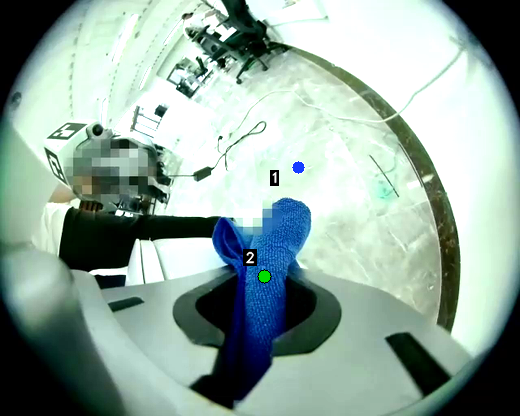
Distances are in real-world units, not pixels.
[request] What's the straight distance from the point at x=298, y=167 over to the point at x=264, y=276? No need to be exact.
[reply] 468 mm
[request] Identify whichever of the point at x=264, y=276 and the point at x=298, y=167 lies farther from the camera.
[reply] the point at x=298, y=167
